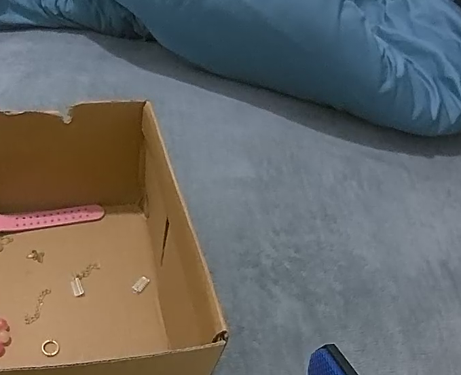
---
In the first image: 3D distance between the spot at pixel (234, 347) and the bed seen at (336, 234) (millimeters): 174
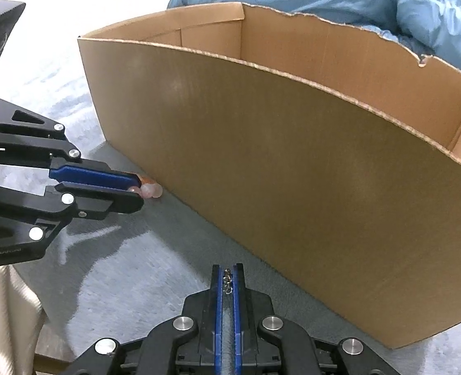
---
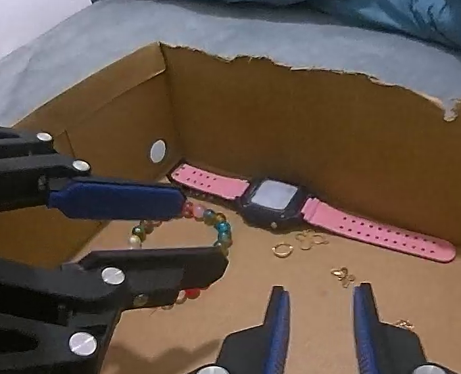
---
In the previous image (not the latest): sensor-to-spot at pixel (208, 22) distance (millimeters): 250
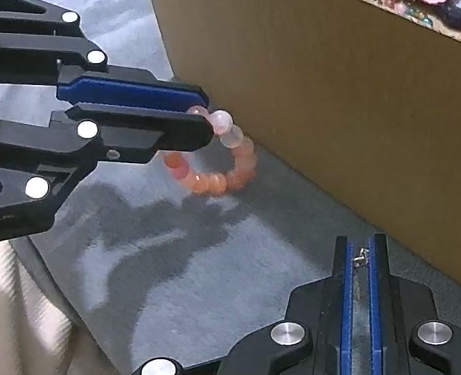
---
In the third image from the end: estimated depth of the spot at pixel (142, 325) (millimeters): 117
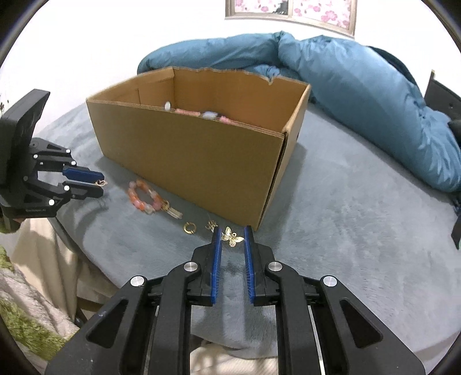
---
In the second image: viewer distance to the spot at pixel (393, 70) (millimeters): 199
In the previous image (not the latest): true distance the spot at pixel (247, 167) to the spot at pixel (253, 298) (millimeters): 64
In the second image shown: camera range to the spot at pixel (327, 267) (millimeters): 101
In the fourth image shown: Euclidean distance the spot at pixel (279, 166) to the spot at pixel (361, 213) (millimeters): 52
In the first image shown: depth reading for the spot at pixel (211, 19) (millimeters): 506
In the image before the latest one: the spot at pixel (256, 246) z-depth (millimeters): 188
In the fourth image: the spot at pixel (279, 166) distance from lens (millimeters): 212
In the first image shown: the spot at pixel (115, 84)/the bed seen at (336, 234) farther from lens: spot at pixel (115, 84)
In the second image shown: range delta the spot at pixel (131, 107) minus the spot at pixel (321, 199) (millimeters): 62
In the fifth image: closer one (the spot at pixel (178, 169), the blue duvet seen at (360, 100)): spot at pixel (178, 169)
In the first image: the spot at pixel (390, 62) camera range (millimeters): 488
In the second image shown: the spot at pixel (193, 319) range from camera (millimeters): 76
